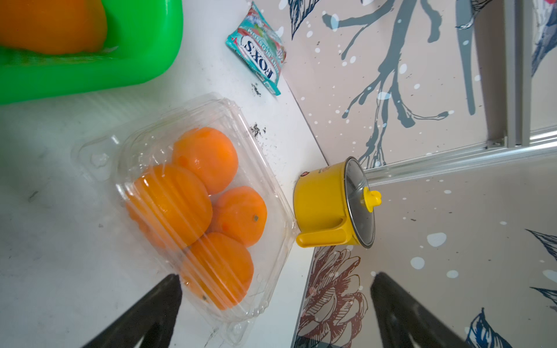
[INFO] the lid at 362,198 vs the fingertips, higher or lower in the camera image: Higher
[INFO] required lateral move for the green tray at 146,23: Left
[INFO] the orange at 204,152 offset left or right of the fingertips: 0.080 meters left
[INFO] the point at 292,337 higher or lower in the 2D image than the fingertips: Lower
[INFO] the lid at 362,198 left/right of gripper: Right
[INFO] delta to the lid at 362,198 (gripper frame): 0.164 meters right, 0.125 meters down, 0.257 meters forward
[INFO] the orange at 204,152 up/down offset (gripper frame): 0.012 meters up
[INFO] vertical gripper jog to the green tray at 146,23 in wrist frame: 0.120 meters up
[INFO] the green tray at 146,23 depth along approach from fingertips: 0.145 meters
